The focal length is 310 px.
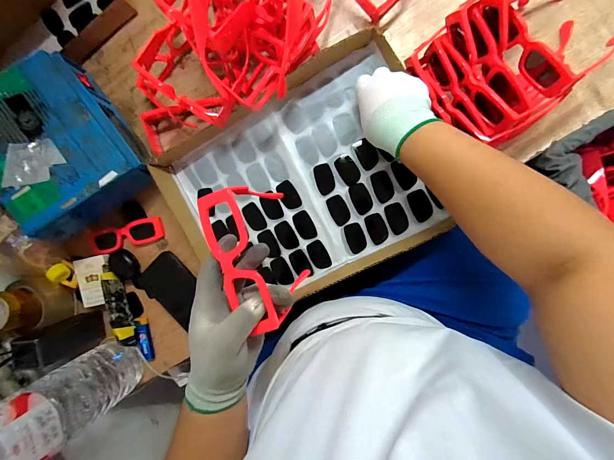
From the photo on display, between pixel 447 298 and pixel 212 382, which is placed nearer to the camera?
pixel 212 382

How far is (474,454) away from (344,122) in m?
0.435

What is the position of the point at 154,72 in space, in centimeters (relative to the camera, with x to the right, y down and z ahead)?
(-27.1, -28.1, 54.7)

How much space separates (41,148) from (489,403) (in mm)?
632

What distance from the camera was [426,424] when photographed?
23.8 cm

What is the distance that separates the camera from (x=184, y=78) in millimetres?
538

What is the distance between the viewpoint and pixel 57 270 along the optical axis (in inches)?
20.36

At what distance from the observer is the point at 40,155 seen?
1.502 ft

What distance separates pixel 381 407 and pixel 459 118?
14.73 inches

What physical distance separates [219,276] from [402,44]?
1.467 feet

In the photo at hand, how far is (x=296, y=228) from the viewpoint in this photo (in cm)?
51.8

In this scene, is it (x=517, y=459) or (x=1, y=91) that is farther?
(x=1, y=91)

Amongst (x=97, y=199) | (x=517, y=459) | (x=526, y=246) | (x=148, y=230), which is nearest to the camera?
(x=517, y=459)

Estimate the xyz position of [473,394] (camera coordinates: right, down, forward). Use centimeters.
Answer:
(13.1, 13.0, 24.4)

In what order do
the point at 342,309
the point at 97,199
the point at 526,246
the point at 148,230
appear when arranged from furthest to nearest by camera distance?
the point at 148,230
the point at 97,199
the point at 342,309
the point at 526,246

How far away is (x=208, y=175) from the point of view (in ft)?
1.760

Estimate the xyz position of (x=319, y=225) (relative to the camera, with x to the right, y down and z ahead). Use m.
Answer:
(0.021, -0.007, 0.515)

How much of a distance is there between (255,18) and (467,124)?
32.8cm

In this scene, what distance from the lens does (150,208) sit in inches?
22.11

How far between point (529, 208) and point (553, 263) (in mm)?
53

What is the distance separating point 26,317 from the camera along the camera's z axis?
0.526 metres

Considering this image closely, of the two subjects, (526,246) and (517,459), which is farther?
(526,246)

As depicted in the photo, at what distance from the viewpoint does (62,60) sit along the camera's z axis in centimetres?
49.3
